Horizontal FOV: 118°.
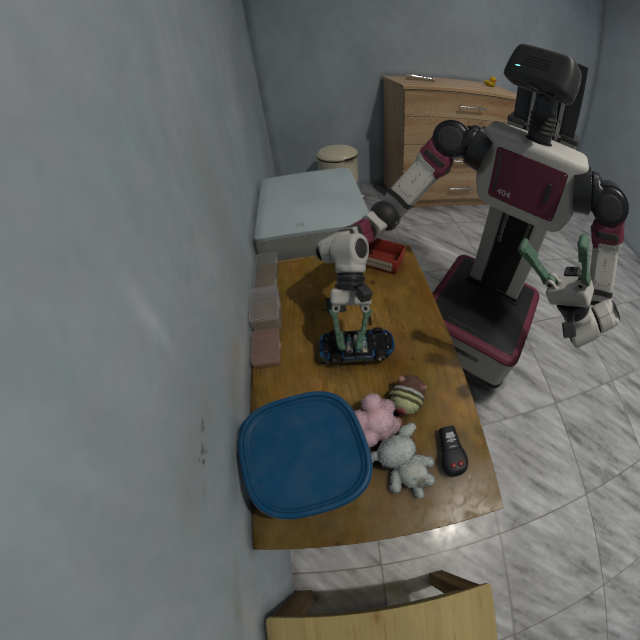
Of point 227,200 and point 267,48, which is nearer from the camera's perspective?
point 227,200

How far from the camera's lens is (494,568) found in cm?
65.0

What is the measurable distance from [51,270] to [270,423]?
18.90 inches

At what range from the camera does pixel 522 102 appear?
1.784ft

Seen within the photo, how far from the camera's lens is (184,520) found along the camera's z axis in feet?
1.005

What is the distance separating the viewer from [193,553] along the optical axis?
0.297 m

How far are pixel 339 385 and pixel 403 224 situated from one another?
133.0cm

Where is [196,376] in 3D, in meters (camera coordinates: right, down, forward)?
(-0.189, 0.086, 0.444)

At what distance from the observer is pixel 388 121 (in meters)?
1.627

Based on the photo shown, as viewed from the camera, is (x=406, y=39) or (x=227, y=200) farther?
(x=406, y=39)

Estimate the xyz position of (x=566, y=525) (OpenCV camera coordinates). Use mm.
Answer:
(862, 718, 667)

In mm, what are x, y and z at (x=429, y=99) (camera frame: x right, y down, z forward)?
(571, -1149, 1262)

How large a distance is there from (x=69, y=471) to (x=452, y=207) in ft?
7.059

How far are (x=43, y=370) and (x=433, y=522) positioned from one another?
648 millimetres

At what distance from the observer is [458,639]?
33.4 cm

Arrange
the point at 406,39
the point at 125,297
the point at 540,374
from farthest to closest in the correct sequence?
1. the point at 406,39
2. the point at 540,374
3. the point at 125,297

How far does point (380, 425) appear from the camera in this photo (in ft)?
1.928

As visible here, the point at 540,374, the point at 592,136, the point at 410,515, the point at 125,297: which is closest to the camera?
the point at 125,297

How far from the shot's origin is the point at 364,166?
77.68 inches

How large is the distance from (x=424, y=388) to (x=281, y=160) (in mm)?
1818

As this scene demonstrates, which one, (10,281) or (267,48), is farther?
(267,48)

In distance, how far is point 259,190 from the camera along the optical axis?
123.2 cm

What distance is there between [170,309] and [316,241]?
69.0 centimetres
